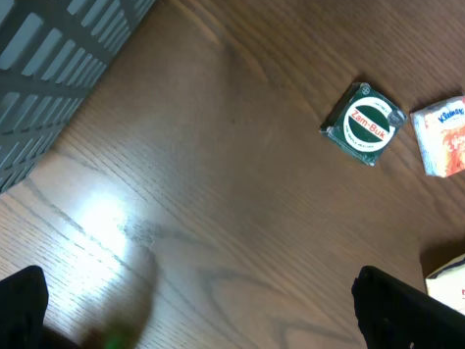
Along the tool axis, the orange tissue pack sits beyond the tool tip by 0.241 metres.
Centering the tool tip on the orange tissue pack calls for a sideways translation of 0.252 metres right.
